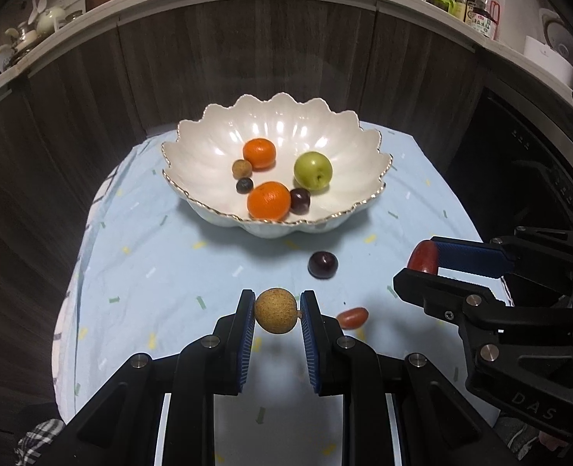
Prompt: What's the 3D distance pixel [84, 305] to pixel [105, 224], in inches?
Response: Taking depth into account, pixel [84, 305] and pixel [105, 224] are 4.5 inches apart.

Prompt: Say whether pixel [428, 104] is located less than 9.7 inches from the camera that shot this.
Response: No.

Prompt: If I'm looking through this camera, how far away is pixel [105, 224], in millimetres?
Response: Along the camera's viewing axis, pixel [105, 224] is 250 millimetres out.

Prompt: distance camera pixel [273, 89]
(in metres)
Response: From the viewpoint of this photo, pixel [273, 89] is 0.503 metres away.

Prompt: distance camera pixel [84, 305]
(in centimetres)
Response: The estimated depth of pixel [84, 305] from the camera is 18.4 centimetres.

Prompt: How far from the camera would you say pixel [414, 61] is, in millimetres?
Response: Pixel [414, 61] appears at a camera distance of 441 millimetres.

